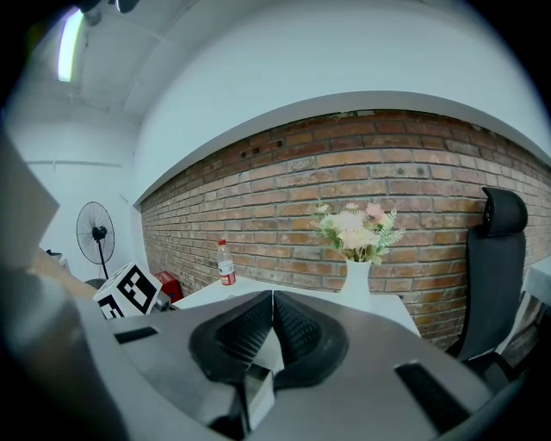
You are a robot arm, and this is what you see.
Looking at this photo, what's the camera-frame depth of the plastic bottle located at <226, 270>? approximately 48 cm
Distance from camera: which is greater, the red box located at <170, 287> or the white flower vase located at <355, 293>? the red box
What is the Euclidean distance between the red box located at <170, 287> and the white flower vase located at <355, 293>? approximately 138 cm
